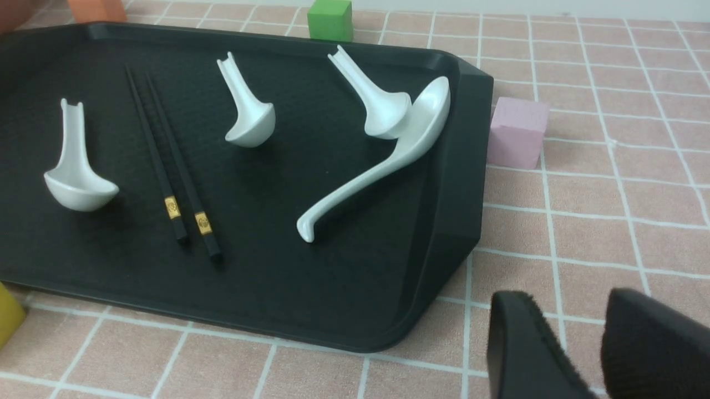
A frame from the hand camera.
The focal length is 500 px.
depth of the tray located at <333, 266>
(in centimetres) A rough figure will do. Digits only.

30

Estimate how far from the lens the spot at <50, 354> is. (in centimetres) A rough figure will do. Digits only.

28

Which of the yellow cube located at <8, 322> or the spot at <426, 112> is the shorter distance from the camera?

yellow cube located at <8, 322>

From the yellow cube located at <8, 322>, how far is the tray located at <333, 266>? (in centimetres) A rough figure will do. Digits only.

19

